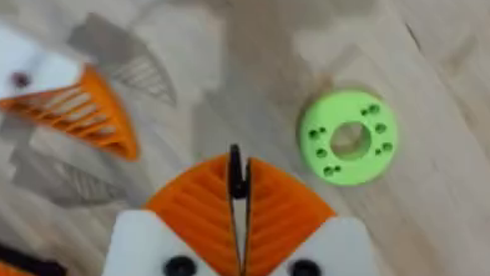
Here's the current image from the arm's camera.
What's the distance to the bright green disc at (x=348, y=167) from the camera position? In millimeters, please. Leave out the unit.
422
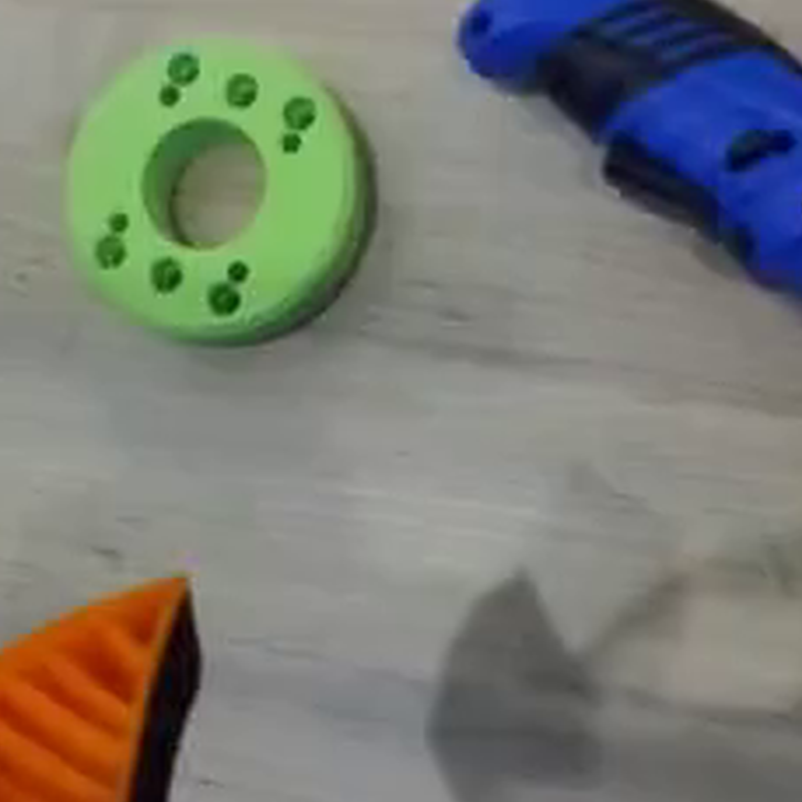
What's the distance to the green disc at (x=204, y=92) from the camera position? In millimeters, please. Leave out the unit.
372
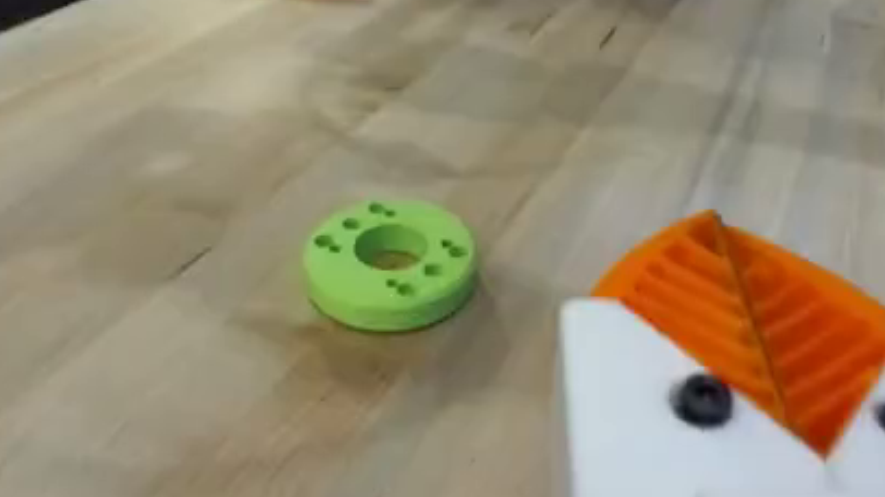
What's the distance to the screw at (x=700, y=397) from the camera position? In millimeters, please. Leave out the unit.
110
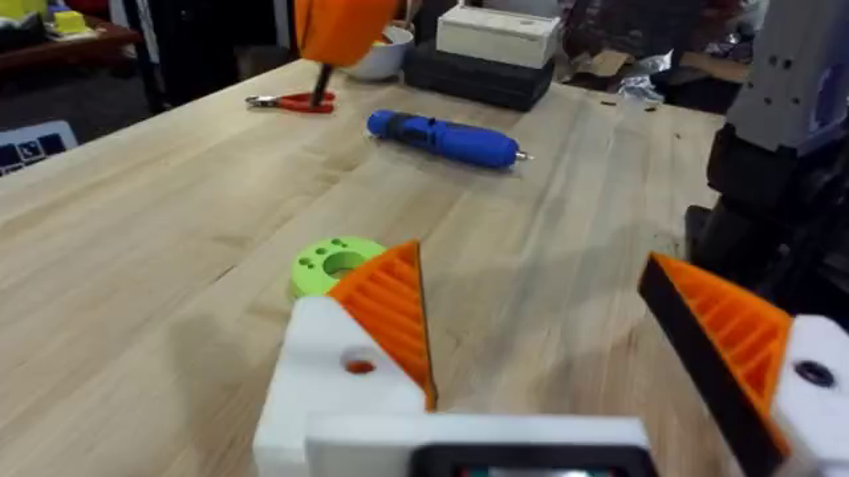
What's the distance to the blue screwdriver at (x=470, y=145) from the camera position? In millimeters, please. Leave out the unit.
600
